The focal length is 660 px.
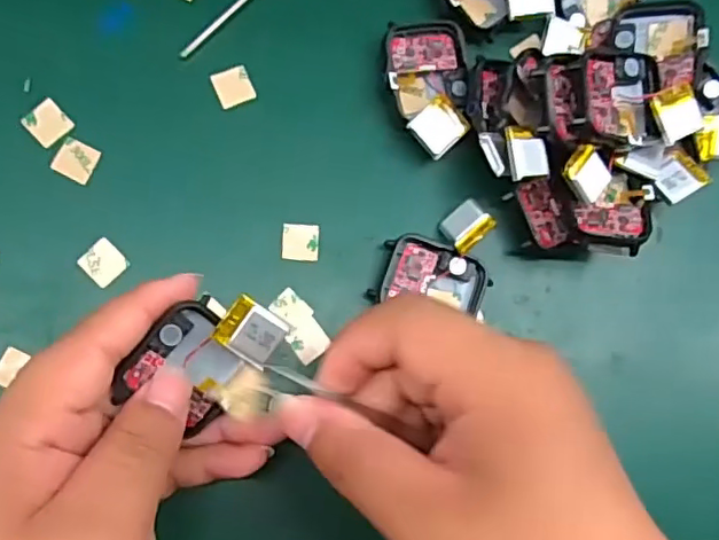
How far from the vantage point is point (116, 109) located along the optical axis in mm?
283

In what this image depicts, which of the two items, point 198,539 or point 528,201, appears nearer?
point 198,539

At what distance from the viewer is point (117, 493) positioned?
0.187 m

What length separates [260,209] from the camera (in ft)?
0.948

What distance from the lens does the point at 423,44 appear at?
11.95 inches

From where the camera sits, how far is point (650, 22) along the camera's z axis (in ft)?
1.046

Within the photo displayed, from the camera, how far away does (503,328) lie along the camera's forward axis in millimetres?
294

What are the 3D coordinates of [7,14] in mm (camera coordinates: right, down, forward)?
(-145, -104, 283)

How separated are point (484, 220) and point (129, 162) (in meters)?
0.149

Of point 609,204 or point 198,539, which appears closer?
point 198,539

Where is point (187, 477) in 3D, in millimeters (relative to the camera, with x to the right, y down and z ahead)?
(-63, 77, 233)

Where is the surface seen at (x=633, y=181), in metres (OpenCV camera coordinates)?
(0.119, -0.037, 0.303)

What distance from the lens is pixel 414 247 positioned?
0.940 feet

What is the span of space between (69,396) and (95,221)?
9.9 centimetres

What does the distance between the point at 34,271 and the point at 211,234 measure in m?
0.073

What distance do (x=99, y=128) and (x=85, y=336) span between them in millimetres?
111

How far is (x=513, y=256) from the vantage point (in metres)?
0.302

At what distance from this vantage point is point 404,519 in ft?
0.639

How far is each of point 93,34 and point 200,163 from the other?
0.069 meters

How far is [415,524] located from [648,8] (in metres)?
0.253
